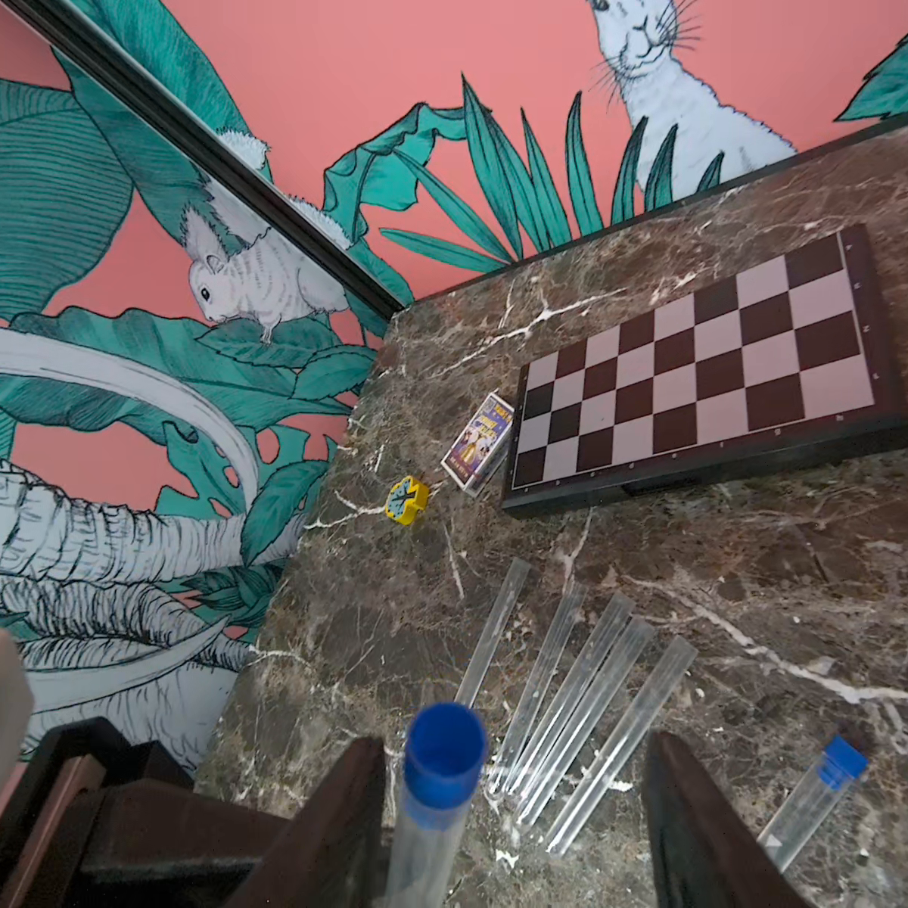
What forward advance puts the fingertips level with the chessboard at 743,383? 26.0 cm
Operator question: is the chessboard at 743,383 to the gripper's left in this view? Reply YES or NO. NO
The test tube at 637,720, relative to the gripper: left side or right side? right
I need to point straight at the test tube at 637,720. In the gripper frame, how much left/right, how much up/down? right: 8.0 cm, then down: 18.5 cm
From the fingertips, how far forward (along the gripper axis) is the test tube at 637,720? 15.5 cm
